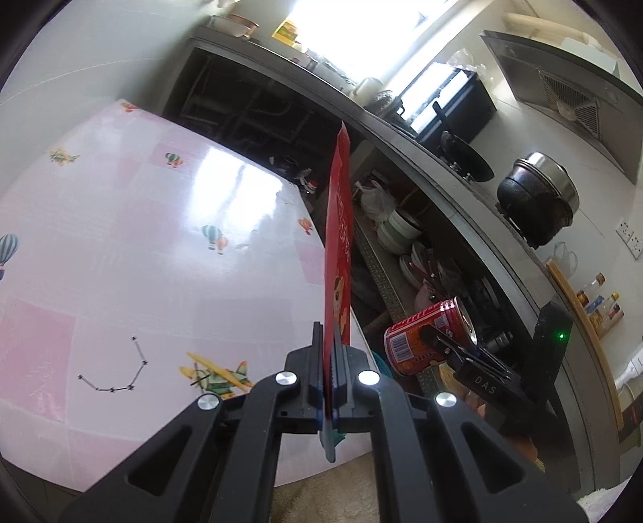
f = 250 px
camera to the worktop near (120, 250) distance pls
around 0.207 meters

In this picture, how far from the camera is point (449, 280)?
around 0.875 meters

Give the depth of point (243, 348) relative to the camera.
around 0.238 meters

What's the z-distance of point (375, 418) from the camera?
around 0.067 meters

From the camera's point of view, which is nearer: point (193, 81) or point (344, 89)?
point (193, 81)

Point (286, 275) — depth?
around 0.359 meters

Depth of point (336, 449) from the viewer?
around 0.211 meters

